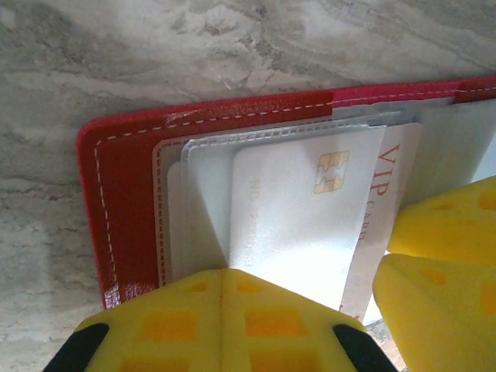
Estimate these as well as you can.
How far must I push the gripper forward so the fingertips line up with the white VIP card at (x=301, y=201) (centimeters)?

0.8 centimeters

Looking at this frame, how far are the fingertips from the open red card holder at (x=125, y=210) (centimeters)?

3.5 centimeters

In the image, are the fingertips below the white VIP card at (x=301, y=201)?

yes

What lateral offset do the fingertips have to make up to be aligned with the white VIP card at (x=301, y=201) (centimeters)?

2.1 centimeters to the right

